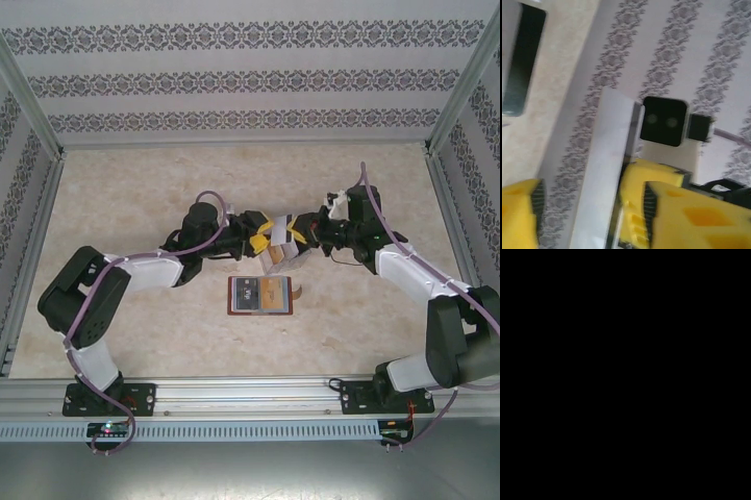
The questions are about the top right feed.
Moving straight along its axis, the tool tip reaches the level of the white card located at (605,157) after 19 mm.
